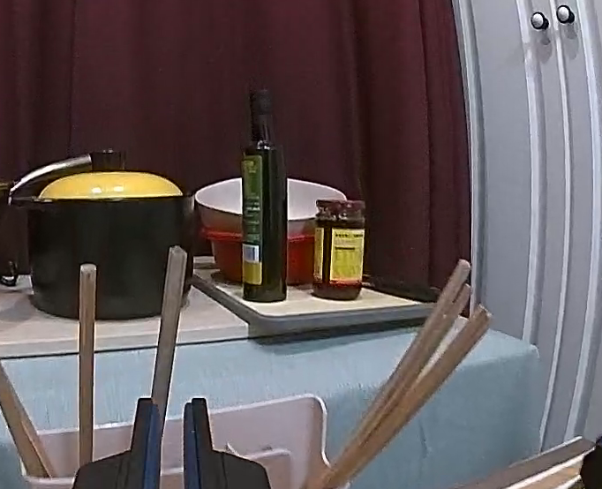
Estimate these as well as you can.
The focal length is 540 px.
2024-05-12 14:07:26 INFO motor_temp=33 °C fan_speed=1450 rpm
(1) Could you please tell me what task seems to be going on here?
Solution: Handling chopsticks in a holder
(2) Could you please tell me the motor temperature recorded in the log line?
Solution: 33 °C
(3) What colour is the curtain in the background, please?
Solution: The curtain is dark red, close to maroon.
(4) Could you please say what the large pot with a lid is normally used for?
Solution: It is normally used for cooking food.
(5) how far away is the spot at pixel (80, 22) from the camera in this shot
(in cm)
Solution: Approx. 87.9 cm.
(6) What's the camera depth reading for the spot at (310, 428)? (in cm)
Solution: Approx. 34.6 cm.
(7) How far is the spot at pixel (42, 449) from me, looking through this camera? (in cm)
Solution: Approx. 24.4 cm.
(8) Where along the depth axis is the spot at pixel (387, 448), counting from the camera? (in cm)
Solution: Approx. 58.1 cm.
